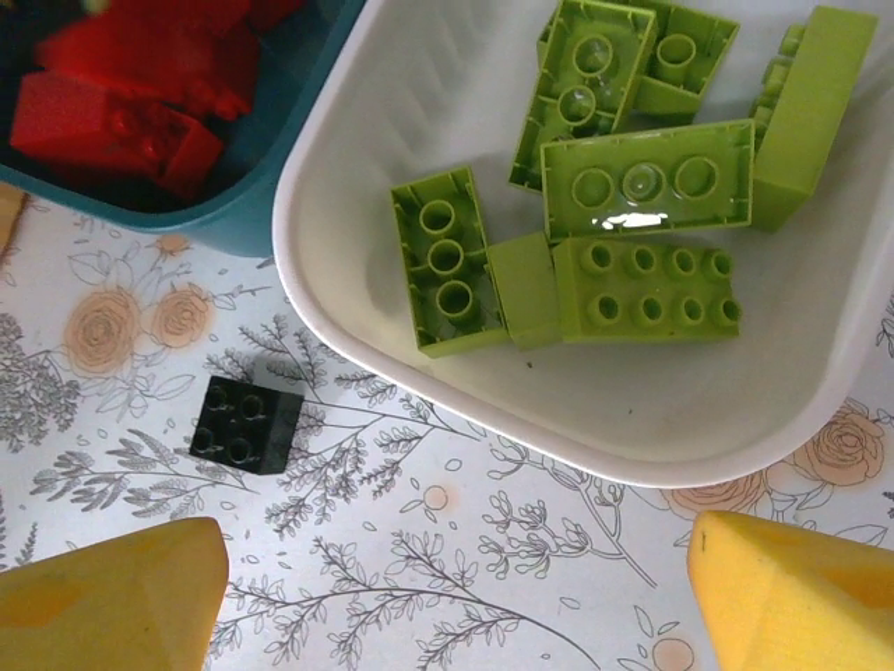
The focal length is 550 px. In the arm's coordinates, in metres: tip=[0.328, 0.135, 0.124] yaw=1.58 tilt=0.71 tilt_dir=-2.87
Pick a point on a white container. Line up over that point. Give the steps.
White container: at (426, 94)
Going straight down, the gripper lands at: (522, 504)
Gap right in the picture: about -0.027 m
Gap up in the picture: about 0.154 m
Picture right, in the arm's axes = (cos(yaw), sin(yaw)) = (cos(1.58), sin(1.58)) = (-0.009, 1.000)
Picture up, in the arm's axes = (-sin(yaw), cos(yaw)) = (-1.000, -0.009)
Move = gap right * picture right + gap up * picture up = -0.027 * (-0.009, 1.000) + 0.154 * (-1.000, -0.009) = (-0.154, -0.028) m
Target = tip + move = (0.328, 0.135) + (-0.154, -0.028) = (0.174, 0.107) m
Length of the move = sqrt((-0.154)^2 + (-0.028)^2) = 0.157 m
Lined up to begin with (within 0.02 m)? 0.157 >= 0.02, so no
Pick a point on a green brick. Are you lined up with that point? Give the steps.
Green brick: at (672, 178)
Going straight down, the gripper lands at: (522, 504)
Gap right in the picture: about 0.056 m
Gap up in the picture: about 0.100 m
Picture right, in the arm's axes = (cos(yaw), sin(yaw)) = (cos(1.58), sin(1.58)) = (-0.009, 1.000)
Picture up, in the arm's axes = (-sin(yaw), cos(yaw)) = (-1.000, -0.009)
Move = gap right * picture right + gap up * picture up = 0.056 * (-0.009, 1.000) + 0.100 * (-1.000, -0.009) = (-0.101, 0.055) m
Target = tip + move = (0.328, 0.135) + (-0.101, 0.055) = (0.227, 0.190) m
Length of the move = sqrt((-0.101)^2 + 0.055^2) = 0.115 m
Lined up (within 0.02 m)? 0.115 >= 0.02, so no
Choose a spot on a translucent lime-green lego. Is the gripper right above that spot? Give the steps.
Translucent lime-green lego: at (625, 292)
Going straight down, the gripper lands at: (522, 504)
Gap right in the picture: about 0.039 m
Gap up in the picture: about 0.064 m
Picture right, in the arm's axes = (cos(yaw), sin(yaw)) = (cos(1.58), sin(1.58)) = (-0.009, 1.000)
Picture up, in the arm's axes = (-sin(yaw), cos(yaw)) = (-1.000, -0.009)
Move = gap right * picture right + gap up * picture up = 0.039 * (-0.009, 1.000) + 0.064 * (-1.000, -0.009) = (-0.064, 0.038) m
Target = tip + move = (0.328, 0.135) + (-0.064, 0.038) = (0.264, 0.173) m
Length of the move = sqrt((-0.064)^2 + 0.038^2) = 0.074 m
Lined up (within 0.02 m)? 0.074 >= 0.02, so no
